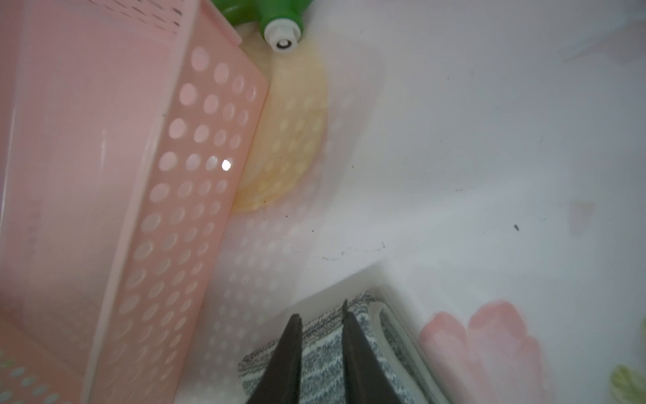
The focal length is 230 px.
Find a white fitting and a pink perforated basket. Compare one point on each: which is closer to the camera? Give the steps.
White fitting: at (281, 30), depth ≈ 14.2 cm
Pink perforated basket: at (131, 112), depth ≈ 19.5 cm
Depths: 14.2 < 19.5
Closer to the camera: white fitting
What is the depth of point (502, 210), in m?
0.144
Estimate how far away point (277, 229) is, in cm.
17.6
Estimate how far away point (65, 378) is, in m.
0.221
